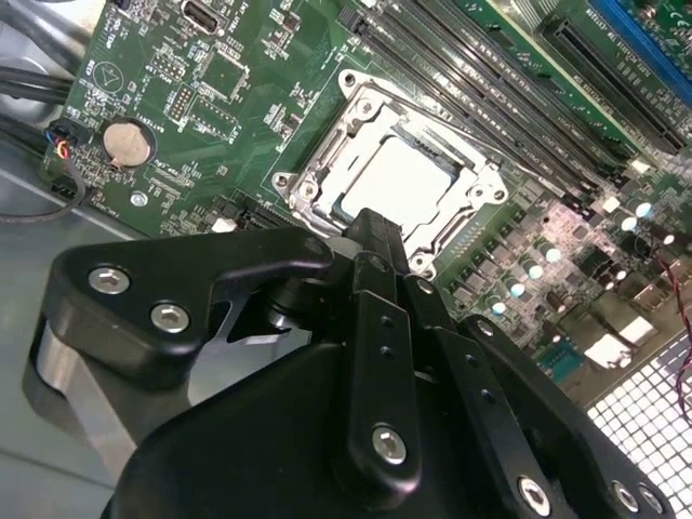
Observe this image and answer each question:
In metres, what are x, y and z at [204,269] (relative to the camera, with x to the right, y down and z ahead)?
(-0.028, 0.002, 0.084)

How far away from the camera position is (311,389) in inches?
2.97

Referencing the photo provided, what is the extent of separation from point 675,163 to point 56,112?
12.22 inches

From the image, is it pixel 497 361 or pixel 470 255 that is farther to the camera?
pixel 470 255

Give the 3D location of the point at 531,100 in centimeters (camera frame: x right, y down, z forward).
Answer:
(8.6, -7.2, 19.5)

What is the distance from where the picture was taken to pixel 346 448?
6.1 cm

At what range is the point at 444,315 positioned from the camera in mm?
115

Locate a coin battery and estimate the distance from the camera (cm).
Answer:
[125,142], 19.1 cm

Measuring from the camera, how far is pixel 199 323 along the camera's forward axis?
72mm

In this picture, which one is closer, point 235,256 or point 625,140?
point 235,256

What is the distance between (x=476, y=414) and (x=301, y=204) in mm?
155

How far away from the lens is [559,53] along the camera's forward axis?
19.0 cm

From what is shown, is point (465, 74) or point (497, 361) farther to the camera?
point (465, 74)

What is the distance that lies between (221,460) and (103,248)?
44 millimetres

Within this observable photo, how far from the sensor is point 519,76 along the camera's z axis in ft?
0.62

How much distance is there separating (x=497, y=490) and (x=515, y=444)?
12 millimetres

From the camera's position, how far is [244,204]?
0.682ft

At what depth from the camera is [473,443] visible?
72 millimetres
